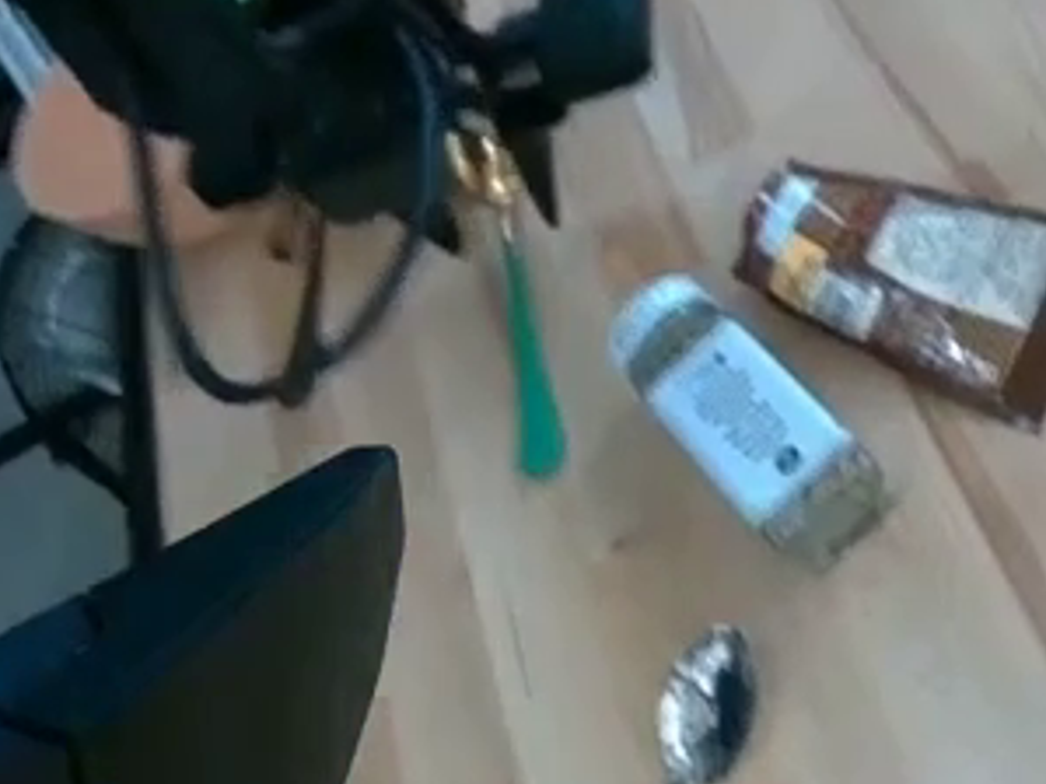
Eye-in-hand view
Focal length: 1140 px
### the spice jar at column 795, row 474 broader than 2 cm
Yes

### Please tell me how long the spice jar at column 795, row 474 is. Tell me briefly.
11.4 cm.

### How far from the camera would you say the spice jar at column 795, row 474 is? Tell me briefly.
Depth: 35.6 cm.

### From where this photo was taken, how far away is the brown packet? Tell me briefly.
40.4 cm from the camera.

